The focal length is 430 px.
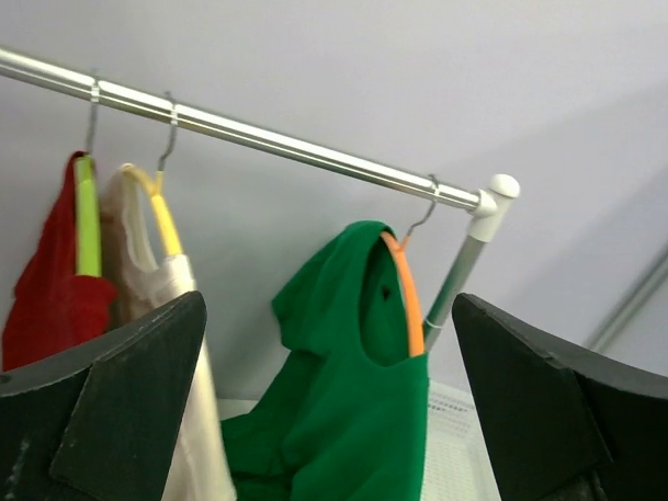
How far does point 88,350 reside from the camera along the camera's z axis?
0.305 feet

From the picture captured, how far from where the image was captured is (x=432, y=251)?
2.309 feet

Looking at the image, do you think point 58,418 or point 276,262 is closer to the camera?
point 58,418

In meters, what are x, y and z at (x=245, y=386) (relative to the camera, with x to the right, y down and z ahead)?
(-0.161, 0.247, 0.774)

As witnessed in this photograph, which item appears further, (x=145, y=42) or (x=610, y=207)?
(x=610, y=207)

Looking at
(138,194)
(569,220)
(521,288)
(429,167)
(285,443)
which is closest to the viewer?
(138,194)

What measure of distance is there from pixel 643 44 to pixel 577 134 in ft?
0.46

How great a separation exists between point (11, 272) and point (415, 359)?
550 millimetres

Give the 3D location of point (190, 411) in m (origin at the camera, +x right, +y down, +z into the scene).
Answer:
(-0.082, 0.092, 0.243)

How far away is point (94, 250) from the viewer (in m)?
0.27

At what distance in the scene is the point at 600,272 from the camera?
2.711 ft

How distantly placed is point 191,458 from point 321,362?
1.088 ft

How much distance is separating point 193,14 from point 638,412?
0.53m

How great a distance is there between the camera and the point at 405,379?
0.33 meters

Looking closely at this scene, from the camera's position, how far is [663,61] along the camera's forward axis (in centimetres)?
61.4

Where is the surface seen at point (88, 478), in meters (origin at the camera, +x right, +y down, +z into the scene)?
(-0.046, 0.043, 0.080)

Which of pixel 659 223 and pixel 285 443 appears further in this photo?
pixel 659 223

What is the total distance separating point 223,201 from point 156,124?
0.12 meters

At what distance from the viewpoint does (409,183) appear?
0.37 m

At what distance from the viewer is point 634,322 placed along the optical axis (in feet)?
2.85

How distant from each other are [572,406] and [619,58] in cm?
70.2

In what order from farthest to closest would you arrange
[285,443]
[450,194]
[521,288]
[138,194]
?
1. [521,288]
2. [285,443]
3. [138,194]
4. [450,194]

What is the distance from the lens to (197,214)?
22.70 inches
